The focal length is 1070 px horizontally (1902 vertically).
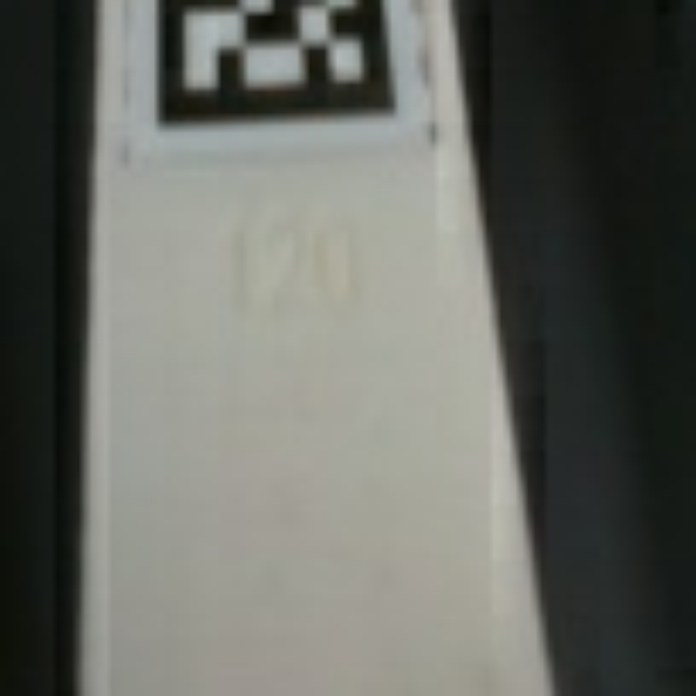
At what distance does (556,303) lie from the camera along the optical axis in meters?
0.183

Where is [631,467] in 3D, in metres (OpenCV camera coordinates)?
(0.046, 0.011, 0.185)

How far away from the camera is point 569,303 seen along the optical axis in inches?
7.21

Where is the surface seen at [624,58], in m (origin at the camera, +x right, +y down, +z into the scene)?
(0.046, -0.027, 0.184)

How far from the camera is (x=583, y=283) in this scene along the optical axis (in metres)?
0.183

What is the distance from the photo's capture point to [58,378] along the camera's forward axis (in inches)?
6.74

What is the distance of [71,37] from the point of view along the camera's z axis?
171 mm

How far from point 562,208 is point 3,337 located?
93mm

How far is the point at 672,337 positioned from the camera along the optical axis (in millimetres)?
186

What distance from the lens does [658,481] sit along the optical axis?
0.185 meters

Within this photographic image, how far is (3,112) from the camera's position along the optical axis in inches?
6.68

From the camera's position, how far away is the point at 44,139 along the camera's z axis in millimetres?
171

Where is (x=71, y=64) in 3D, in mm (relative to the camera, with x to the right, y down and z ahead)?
(-45, -26, 171)
